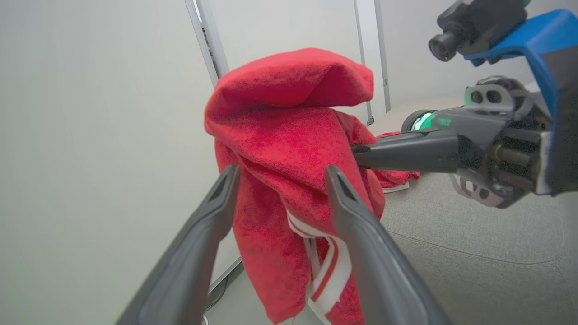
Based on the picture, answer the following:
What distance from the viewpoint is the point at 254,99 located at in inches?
4.34

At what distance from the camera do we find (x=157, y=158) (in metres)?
0.585

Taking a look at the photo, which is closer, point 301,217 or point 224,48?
point 301,217

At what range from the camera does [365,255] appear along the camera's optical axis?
0.062 m

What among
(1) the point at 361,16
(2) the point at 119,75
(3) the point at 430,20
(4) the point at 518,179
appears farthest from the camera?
(1) the point at 361,16

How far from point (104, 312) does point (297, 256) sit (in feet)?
2.196

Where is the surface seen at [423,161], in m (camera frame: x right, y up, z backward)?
(0.079, -0.004, -0.127)

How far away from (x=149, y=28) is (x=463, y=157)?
0.703 m

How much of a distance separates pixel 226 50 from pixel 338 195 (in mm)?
750

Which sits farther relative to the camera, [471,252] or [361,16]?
[361,16]

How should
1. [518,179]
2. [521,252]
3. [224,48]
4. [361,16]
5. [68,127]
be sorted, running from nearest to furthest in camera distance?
[518,179] < [521,252] < [68,127] < [224,48] < [361,16]

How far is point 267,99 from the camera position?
4.36 inches

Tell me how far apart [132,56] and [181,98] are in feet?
0.490

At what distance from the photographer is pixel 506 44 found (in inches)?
4.36

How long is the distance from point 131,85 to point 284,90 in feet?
1.934

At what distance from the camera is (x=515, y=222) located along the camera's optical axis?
325mm

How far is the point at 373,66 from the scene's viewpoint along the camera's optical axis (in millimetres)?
1314

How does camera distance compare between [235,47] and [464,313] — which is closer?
[464,313]

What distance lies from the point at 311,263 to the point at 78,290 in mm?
637

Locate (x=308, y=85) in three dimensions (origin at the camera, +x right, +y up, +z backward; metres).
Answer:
(0.009, 0.034, -0.106)

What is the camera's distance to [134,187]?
0.548 m

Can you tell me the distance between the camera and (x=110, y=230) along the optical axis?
514mm

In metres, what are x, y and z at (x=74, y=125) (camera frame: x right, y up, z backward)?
(-0.463, 0.066, -0.457)
